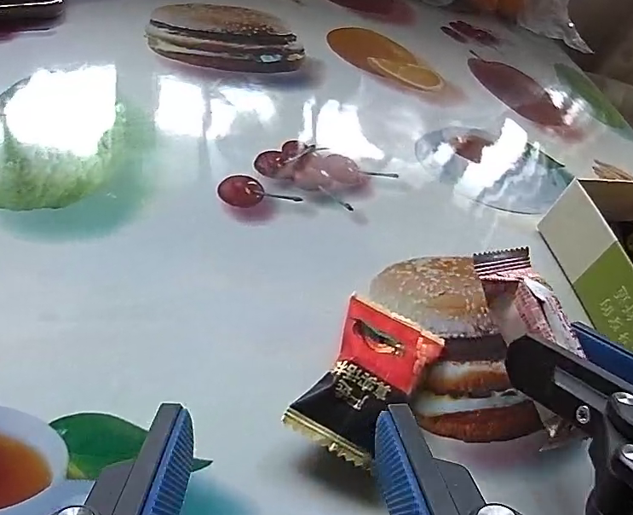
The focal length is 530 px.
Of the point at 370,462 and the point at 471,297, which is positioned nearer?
the point at 370,462

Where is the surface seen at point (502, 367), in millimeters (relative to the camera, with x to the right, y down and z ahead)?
(75, 43, 197)

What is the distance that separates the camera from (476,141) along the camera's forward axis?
29.5cm

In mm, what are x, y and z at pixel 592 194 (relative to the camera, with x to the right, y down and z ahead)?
(147, -35, 250)

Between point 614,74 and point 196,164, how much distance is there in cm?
69.2

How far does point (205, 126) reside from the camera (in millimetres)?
229

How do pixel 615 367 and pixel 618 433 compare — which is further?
pixel 615 367

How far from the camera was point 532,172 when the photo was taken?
0.970 ft

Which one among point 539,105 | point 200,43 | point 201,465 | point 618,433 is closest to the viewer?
point 618,433

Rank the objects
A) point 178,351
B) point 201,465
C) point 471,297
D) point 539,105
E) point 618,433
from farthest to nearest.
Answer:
point 539,105, point 471,297, point 178,351, point 201,465, point 618,433

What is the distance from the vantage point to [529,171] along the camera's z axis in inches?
11.59

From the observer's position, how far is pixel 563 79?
421 mm

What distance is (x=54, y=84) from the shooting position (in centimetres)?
21.8

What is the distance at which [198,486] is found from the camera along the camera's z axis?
0.442 ft

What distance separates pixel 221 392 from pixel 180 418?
47 millimetres

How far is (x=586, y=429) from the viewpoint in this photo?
0.127 metres

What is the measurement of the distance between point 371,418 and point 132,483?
0.271 ft

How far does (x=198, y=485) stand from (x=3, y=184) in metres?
0.135

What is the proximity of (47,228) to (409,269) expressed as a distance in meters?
0.141

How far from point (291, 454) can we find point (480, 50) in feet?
1.201

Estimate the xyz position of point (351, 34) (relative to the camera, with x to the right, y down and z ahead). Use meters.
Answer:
(0.025, -0.152, 0.335)

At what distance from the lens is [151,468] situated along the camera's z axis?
89 millimetres

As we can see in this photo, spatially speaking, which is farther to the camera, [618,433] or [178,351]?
[178,351]
